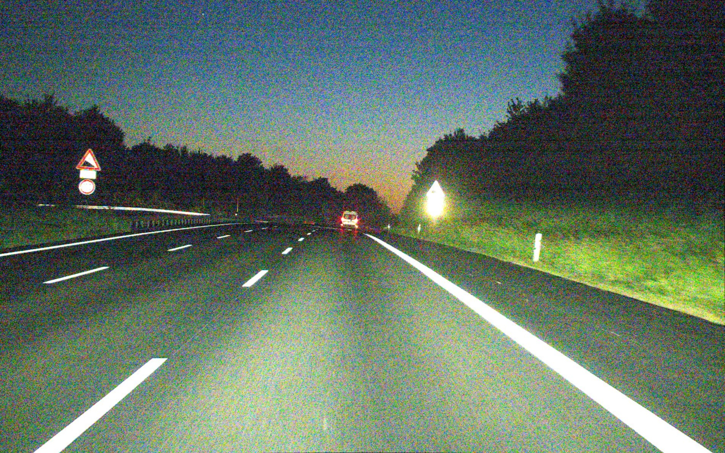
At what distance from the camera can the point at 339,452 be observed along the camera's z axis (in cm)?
799

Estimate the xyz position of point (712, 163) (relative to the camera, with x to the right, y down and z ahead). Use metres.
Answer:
(8.74, -1.43, 32.12)

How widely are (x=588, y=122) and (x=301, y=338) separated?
42275mm

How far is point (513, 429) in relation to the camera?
8.92m

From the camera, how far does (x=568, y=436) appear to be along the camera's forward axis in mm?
8700

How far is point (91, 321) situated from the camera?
1644 cm

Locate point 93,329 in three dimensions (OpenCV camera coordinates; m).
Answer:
(-3.31, 1.33, 16.06)

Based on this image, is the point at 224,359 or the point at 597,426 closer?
the point at 597,426

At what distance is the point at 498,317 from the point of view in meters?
18.0

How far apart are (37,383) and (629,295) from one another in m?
14.6

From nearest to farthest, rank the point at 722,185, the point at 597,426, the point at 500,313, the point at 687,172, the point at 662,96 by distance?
1. the point at 597,426
2. the point at 500,313
3. the point at 722,185
4. the point at 687,172
5. the point at 662,96

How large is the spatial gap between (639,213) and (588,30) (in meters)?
26.3

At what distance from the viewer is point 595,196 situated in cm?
4741

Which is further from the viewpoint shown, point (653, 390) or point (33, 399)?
point (653, 390)

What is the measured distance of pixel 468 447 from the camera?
823 centimetres

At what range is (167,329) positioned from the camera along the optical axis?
613 inches

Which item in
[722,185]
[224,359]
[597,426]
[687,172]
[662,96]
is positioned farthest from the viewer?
[662,96]

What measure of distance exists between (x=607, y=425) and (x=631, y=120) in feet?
127

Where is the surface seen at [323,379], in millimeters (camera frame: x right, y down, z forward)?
(-317, 1367, 11274)

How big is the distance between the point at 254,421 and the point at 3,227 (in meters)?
36.7

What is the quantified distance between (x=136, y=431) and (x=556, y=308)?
11.8 meters

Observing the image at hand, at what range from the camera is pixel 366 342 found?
1457cm

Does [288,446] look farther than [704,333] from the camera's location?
No
